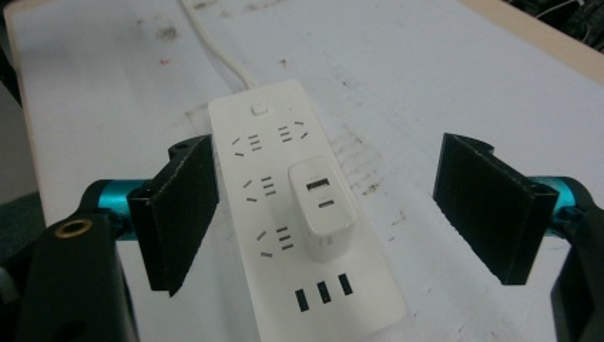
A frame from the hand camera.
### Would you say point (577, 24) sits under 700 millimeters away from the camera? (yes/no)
No.

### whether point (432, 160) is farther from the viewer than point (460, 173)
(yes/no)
Yes.

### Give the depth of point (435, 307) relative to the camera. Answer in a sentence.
The distance between the camera and point (435, 307) comes out to 206 millimeters.

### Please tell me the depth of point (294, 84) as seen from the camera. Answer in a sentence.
Point (294, 84) lies at roughly 281 millimeters from the camera.

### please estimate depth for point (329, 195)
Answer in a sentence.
The scene depth at point (329, 195) is 166 millimeters.

